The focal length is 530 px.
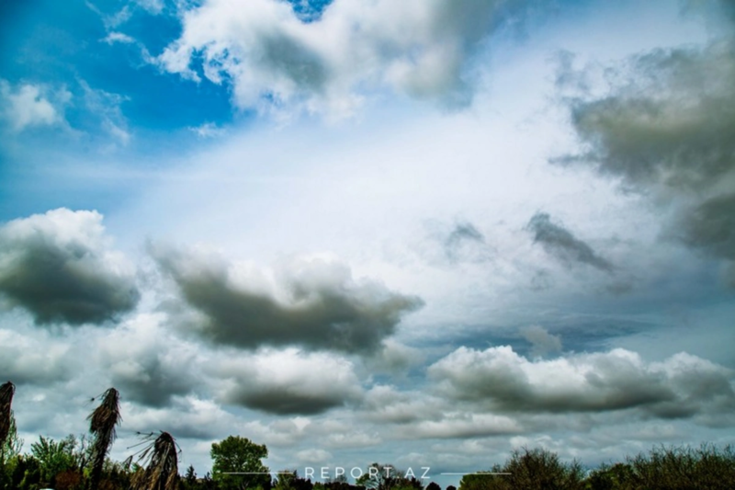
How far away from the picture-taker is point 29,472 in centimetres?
3300

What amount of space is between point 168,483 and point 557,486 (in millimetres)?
45025

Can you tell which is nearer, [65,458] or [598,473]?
[65,458]

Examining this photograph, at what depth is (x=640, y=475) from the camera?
145ft

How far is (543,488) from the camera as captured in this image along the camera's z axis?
4575 cm

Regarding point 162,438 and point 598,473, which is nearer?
point 162,438

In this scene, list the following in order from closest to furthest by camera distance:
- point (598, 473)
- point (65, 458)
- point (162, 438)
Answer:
point (162, 438) → point (65, 458) → point (598, 473)

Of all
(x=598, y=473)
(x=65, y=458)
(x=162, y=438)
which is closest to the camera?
(x=162, y=438)

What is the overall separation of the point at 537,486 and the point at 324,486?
20.3 meters

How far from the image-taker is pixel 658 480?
41.1 m

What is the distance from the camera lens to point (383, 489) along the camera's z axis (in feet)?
190

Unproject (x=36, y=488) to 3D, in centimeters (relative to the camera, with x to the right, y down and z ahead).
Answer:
(-1864, 1370, 3003)

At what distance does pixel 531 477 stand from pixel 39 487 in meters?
37.5

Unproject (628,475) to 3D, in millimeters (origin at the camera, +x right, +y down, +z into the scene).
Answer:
(21797, 19230, 44500)

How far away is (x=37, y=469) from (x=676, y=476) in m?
44.7

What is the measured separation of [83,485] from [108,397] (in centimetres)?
1212

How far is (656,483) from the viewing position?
135ft

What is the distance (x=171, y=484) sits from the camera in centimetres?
800

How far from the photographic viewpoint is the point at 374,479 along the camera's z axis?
60.6 metres

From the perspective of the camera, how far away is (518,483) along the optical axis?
47.7 m

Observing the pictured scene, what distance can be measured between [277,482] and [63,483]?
23.8 m

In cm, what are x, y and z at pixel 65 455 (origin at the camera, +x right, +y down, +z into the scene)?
(-2243, 1563, 3966)
